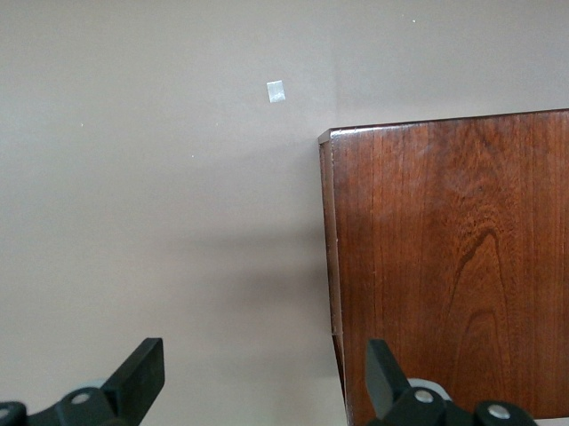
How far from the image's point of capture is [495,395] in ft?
1.274

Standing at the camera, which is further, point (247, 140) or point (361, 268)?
point (247, 140)

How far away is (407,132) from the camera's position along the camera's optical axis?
33.6cm

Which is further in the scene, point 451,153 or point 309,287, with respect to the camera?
point 309,287

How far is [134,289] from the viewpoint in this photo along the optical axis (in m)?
0.595

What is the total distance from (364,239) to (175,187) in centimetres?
34.0

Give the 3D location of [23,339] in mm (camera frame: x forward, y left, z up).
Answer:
(617, 476, -222)

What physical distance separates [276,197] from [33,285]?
456 millimetres

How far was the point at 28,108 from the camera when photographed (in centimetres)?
54.3

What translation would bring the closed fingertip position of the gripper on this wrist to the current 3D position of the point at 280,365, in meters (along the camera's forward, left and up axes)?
(0.451, 0.002, -0.204)

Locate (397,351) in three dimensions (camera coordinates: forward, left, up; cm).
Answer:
(37.9, -12.2, -14.8)

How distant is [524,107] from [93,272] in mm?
752

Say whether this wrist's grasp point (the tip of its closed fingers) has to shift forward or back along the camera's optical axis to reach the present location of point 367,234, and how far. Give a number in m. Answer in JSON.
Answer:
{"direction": "forward", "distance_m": 0.190}

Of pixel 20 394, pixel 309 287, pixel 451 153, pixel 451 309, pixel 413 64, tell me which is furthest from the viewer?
pixel 20 394

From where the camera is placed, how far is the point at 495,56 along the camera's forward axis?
513 millimetres

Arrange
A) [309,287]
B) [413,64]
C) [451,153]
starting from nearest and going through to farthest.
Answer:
[451,153]
[413,64]
[309,287]

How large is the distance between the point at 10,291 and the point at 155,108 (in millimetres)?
417

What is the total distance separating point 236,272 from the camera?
1.919ft

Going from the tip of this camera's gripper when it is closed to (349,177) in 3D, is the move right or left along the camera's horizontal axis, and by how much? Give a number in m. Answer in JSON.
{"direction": "right", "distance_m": 0.073}

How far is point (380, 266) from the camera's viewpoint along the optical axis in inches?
14.20

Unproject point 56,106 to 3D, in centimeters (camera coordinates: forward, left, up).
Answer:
(54.1, 36.6, 17.5)

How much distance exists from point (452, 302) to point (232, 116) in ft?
1.311

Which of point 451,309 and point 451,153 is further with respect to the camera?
point 451,309

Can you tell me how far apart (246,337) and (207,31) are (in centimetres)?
50.4

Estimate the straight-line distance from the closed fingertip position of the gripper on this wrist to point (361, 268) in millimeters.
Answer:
216

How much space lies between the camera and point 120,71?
1.735 feet

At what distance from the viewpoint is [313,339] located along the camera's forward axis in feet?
1.984
